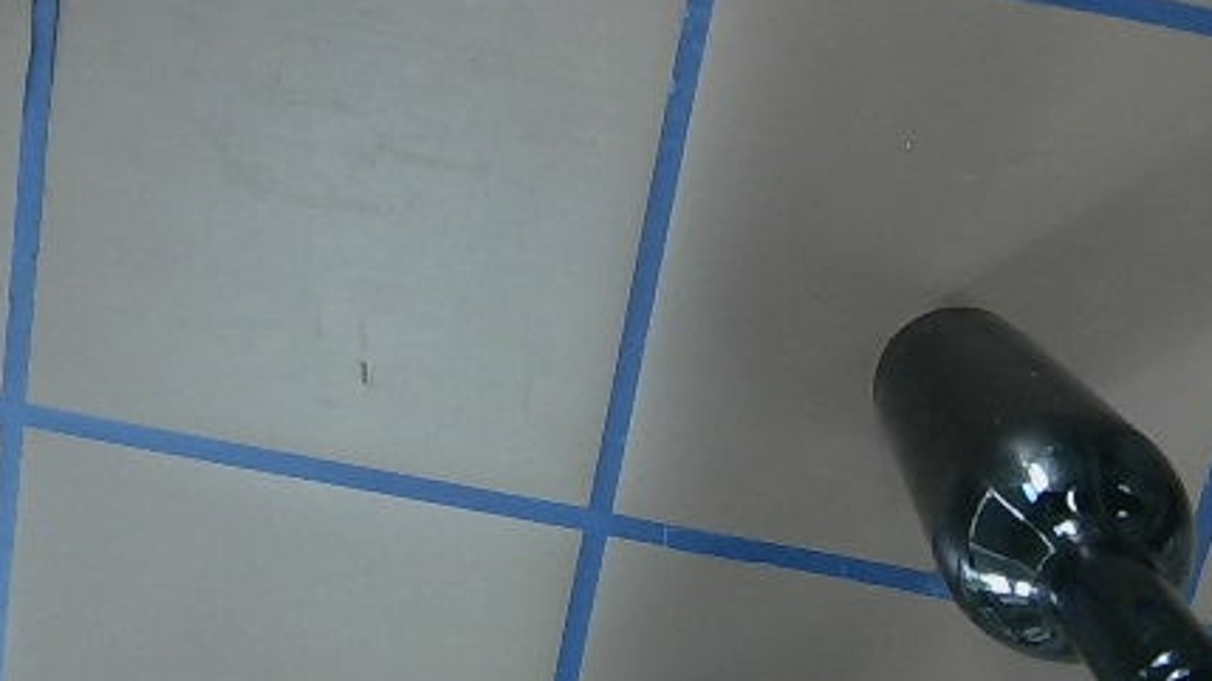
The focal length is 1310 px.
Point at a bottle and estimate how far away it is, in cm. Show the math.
Location: (1058, 521)
Endpoints: (947, 585), (1183, 490)
Size in pixels = √((1183 - 947)² + (585 - 490)²) = 254 px
Real size ≈ 6.9 cm
Depth = focal length × real size / size in pixels = 1310 × 6.9 / 254 = 35.6 cm
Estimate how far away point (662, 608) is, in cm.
54.2
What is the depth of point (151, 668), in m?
0.55
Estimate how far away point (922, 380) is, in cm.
44.7
